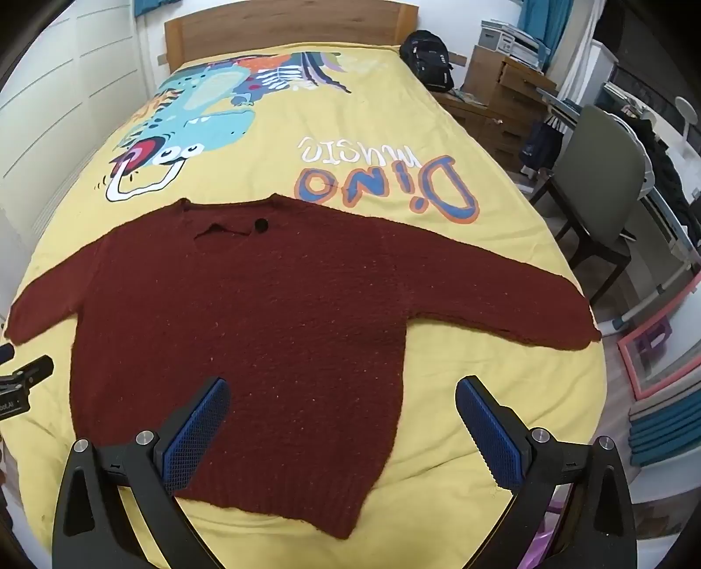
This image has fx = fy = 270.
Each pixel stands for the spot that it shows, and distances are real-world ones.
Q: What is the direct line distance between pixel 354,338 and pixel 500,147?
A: 191.2 cm
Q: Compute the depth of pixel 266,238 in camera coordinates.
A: 37.8 cm
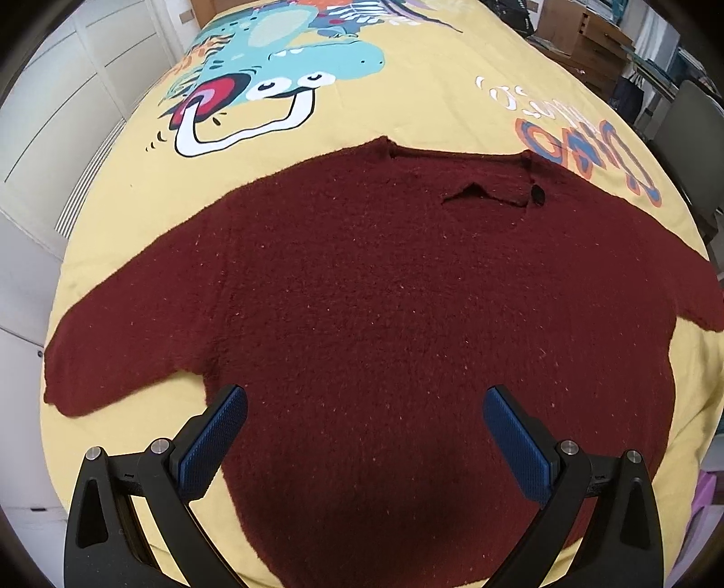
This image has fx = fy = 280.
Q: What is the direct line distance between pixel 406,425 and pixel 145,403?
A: 25.7 cm
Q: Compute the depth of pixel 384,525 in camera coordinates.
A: 16.6 cm
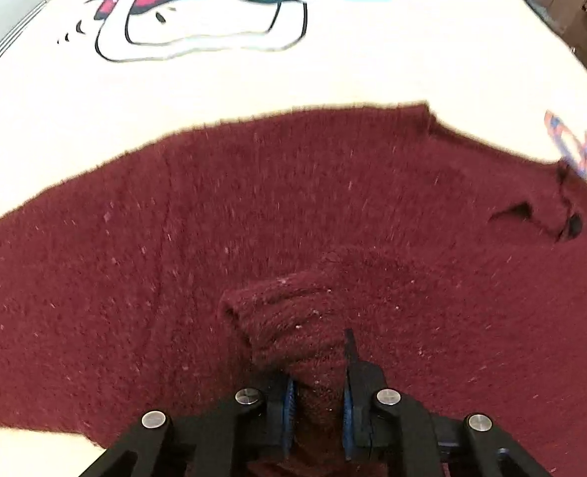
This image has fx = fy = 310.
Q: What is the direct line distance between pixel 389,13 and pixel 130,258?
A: 39.4 cm
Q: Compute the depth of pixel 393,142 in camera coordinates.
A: 19.1 cm
